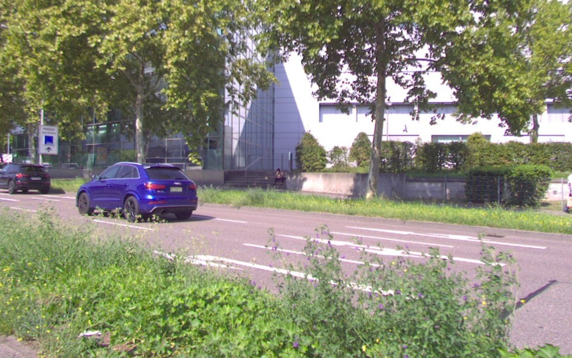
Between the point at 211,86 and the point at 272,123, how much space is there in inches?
1417

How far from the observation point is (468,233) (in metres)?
11.9

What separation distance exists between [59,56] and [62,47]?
709 millimetres

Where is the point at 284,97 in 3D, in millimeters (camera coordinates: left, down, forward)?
(129, -9682, 58985)

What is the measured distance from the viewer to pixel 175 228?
1183 cm

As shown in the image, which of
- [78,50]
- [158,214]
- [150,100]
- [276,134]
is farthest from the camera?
[276,134]

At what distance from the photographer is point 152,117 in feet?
93.1

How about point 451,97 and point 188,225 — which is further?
point 451,97

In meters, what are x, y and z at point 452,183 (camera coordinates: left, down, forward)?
(-8.90, 0.20, 25.53)

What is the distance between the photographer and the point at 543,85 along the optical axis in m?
14.1

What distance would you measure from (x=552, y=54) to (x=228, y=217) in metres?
25.0

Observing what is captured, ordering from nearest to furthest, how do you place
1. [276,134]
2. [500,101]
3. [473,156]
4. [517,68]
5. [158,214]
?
1. [158,214]
2. [517,68]
3. [500,101]
4. [473,156]
5. [276,134]

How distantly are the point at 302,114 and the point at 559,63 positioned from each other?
33166mm

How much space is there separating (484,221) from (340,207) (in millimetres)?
4567

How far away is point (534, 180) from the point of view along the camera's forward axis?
68.6ft

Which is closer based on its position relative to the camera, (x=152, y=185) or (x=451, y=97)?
(x=152, y=185)

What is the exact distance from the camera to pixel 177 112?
2437 cm

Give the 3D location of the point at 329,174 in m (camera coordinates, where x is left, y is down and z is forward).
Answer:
(-2.64, -0.27, 28.97)

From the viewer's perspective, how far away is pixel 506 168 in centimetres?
2198

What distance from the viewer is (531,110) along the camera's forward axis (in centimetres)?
1475

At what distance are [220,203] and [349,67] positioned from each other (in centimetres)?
1175

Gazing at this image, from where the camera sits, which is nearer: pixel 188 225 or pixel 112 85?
pixel 188 225

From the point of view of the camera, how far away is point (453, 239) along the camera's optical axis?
10.5 m
